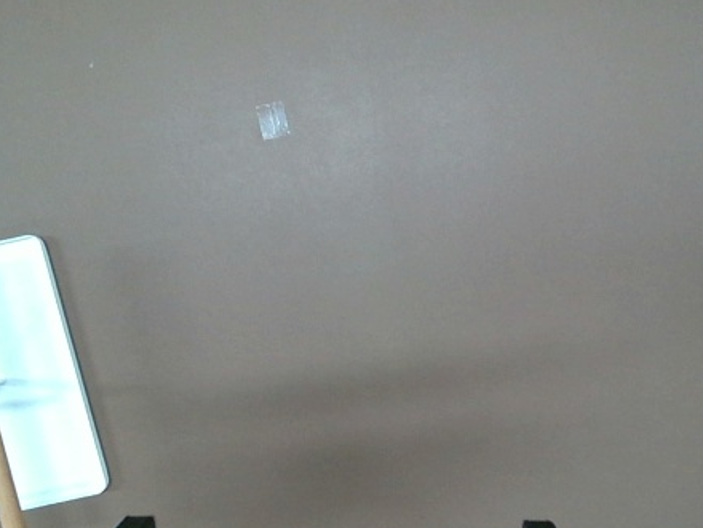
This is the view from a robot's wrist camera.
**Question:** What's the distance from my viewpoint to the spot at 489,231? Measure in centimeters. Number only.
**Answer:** 55.2

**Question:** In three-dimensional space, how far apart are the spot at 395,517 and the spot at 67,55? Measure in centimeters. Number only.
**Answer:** 50.4

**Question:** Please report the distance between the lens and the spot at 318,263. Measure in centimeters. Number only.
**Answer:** 55.6

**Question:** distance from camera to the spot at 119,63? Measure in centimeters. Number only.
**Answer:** 55.1

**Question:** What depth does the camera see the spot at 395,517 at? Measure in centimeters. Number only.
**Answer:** 56.6

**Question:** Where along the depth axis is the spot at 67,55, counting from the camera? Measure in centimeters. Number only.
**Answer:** 55.1

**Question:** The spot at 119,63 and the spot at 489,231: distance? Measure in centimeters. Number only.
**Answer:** 35.4

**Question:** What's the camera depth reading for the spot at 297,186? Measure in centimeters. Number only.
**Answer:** 55.3

